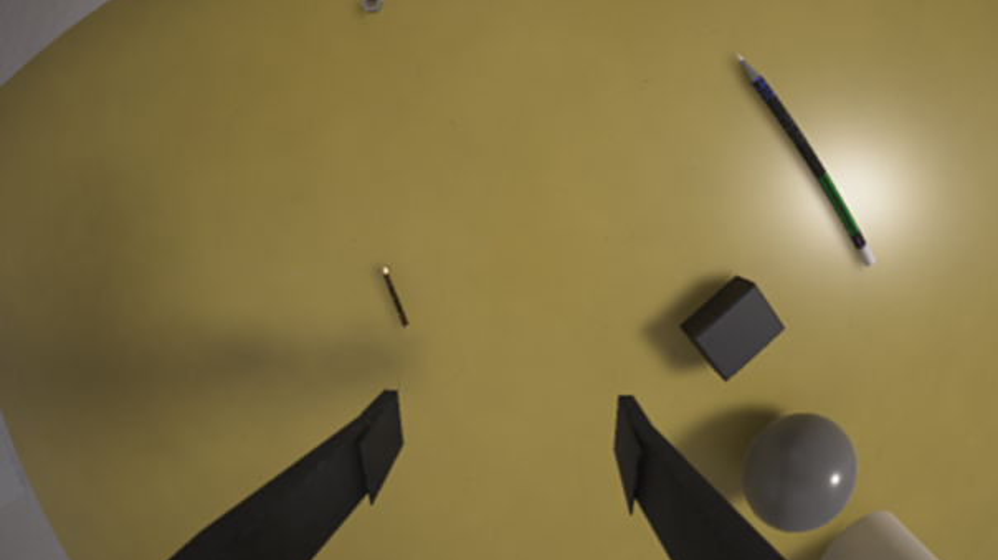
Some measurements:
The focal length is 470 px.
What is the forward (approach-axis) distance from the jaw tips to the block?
~2.9 inches

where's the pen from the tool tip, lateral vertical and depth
Right by 6.0 inches / up by 3.5 inches / forward by 3.7 inches

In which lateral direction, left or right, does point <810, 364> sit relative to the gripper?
Right

